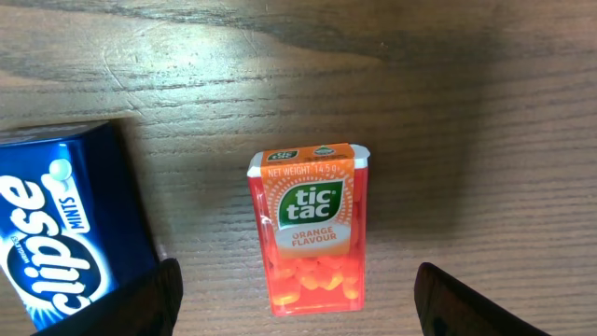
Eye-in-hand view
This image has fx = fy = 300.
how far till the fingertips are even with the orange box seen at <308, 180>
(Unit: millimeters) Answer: 12 millimeters
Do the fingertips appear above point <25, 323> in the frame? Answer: Yep
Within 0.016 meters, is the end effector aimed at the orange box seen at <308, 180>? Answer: Nope
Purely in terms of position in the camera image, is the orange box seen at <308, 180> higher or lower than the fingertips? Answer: Higher
